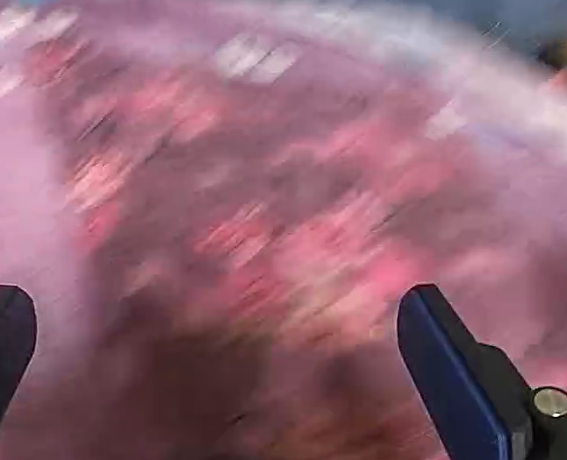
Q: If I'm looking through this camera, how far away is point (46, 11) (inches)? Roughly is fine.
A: 10 in
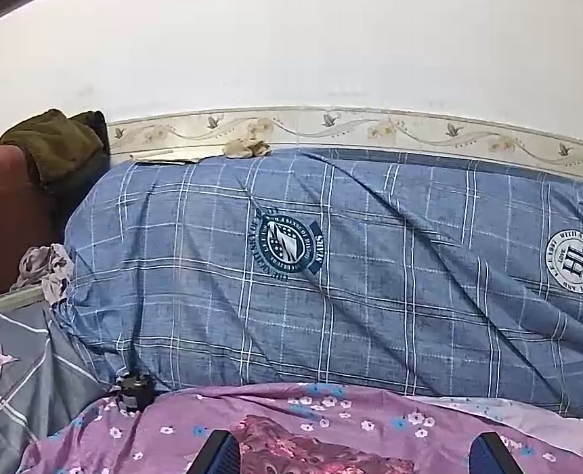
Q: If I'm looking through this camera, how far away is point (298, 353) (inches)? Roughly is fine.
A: 28 in
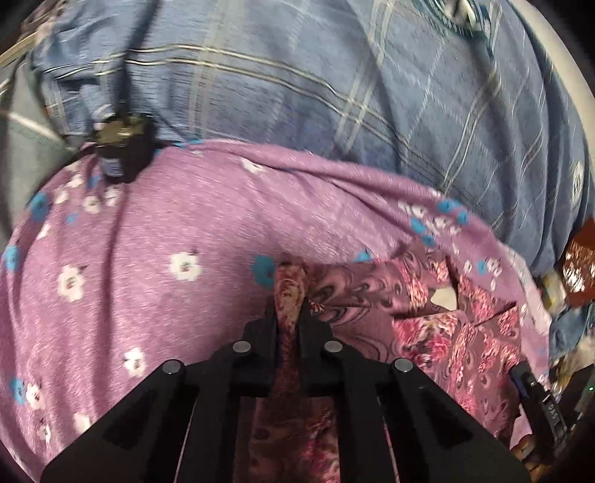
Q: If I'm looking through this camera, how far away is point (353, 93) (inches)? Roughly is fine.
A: 6 in
